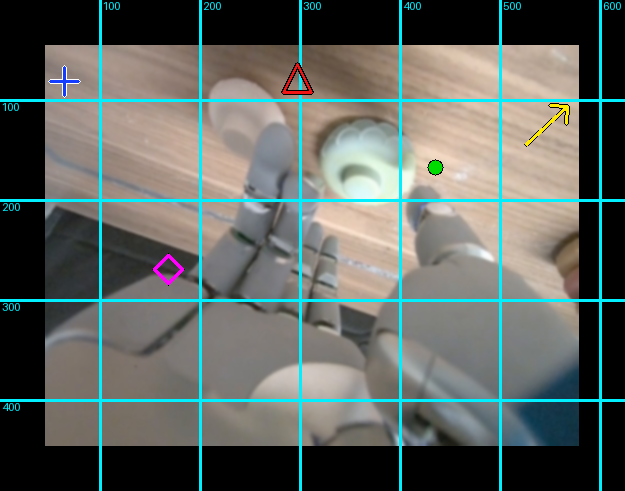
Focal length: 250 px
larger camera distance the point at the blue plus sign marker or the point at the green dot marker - the point at the blue plus sign marker
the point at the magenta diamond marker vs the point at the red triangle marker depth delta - 39.7 centimeters
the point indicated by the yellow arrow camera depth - 11.7 centimeters
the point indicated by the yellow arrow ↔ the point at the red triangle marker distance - 13.1 centimeters
